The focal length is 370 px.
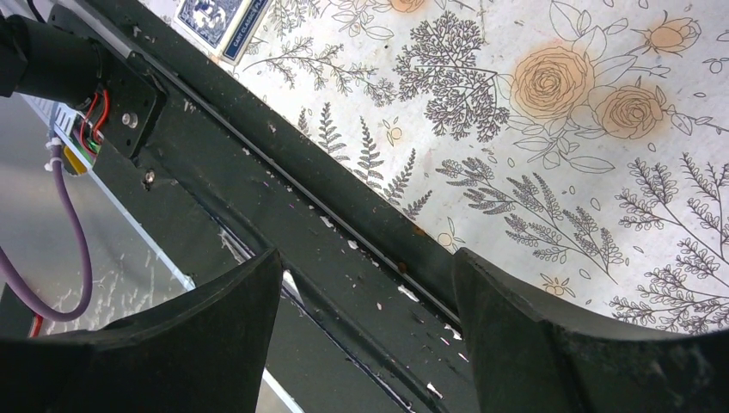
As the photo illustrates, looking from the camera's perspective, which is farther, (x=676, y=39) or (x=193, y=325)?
(x=676, y=39)

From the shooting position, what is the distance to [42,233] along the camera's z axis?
1.326 feet

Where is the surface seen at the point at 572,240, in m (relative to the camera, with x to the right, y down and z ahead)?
(0.108, 0.016, 0.195)

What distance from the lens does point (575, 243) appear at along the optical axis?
7.66 inches

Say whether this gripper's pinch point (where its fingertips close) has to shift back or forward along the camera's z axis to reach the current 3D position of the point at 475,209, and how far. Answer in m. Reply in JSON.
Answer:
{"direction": "forward", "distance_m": 0.066}

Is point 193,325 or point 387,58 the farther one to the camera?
point 387,58

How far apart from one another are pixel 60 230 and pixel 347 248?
1.122ft

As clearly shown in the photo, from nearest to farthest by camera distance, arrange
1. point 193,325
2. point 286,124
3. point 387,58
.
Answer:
point 193,325
point 387,58
point 286,124

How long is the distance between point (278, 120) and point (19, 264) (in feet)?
1.270

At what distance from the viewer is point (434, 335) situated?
22.5cm

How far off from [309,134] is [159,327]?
0.205 m

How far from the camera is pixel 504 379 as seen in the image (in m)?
0.094

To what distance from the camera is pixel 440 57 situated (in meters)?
0.225

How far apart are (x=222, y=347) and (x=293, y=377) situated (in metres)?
0.193

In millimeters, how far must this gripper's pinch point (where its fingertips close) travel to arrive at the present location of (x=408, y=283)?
93

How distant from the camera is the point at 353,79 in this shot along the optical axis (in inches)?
9.78

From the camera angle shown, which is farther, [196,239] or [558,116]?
[196,239]

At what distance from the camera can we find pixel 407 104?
23.3 cm

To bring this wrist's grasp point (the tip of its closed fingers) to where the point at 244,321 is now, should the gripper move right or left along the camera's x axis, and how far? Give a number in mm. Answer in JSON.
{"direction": "left", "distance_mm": 35}

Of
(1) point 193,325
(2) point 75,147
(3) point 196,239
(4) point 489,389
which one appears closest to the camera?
(1) point 193,325

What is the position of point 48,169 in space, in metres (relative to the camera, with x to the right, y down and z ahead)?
(-0.334, -0.044, 0.384)

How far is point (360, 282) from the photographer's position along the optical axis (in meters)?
0.245

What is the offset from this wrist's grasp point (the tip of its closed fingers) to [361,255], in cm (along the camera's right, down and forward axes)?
(-0.4, 1.1, 9.6)

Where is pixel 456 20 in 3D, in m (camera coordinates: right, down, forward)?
(0.053, -0.114, 0.220)

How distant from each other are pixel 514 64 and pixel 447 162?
6.5cm

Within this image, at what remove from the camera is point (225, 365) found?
9.3 cm

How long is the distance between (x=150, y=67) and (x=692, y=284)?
1.378 ft
